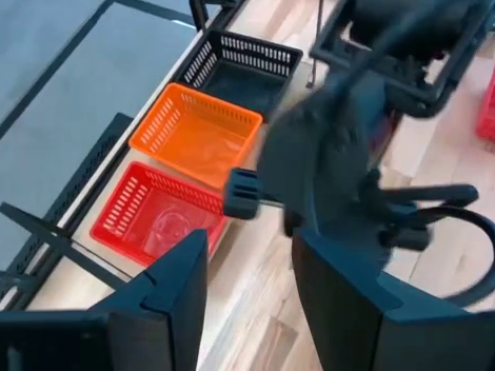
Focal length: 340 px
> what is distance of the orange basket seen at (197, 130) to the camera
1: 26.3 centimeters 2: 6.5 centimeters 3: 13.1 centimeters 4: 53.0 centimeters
4
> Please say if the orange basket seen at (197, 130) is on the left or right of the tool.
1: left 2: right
1
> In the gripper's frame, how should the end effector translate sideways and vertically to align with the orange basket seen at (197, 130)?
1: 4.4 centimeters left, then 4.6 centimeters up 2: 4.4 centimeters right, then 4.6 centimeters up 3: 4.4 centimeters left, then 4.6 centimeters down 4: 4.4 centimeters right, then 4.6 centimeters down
3
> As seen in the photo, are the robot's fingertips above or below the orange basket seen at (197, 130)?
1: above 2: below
2
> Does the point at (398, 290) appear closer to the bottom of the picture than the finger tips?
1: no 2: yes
2
